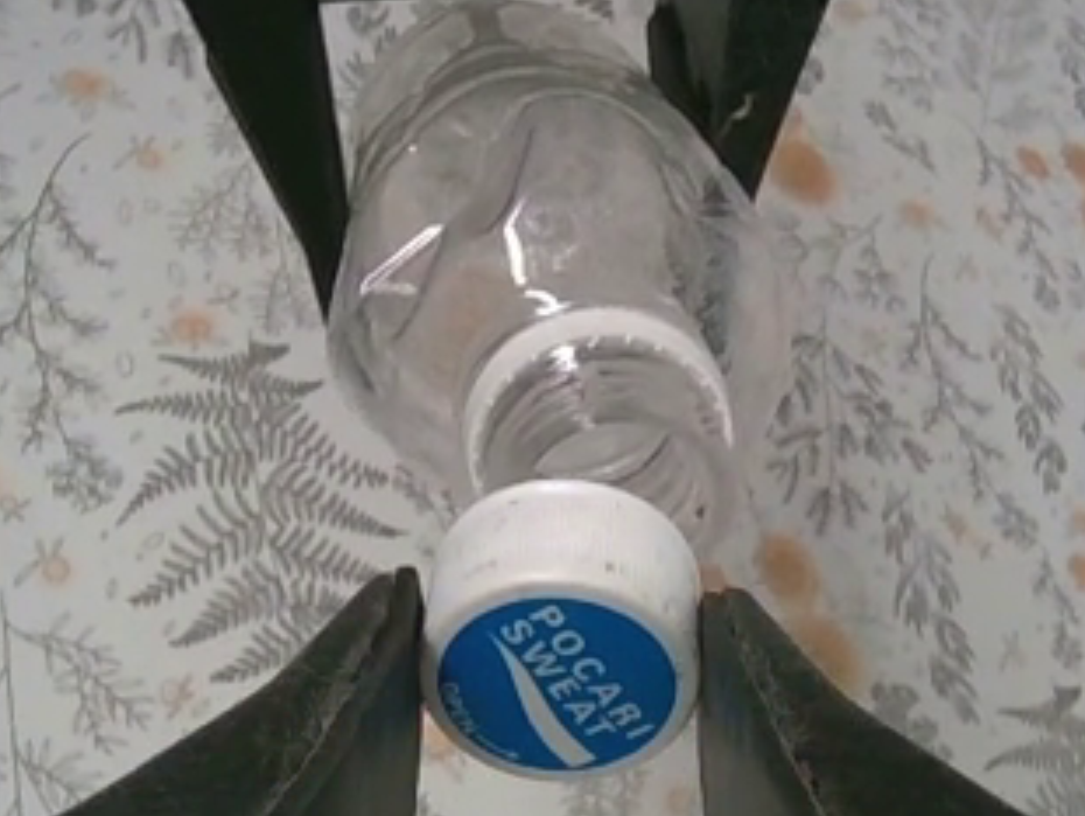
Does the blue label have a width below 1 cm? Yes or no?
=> No
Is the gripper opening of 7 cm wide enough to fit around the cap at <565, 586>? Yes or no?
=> Yes
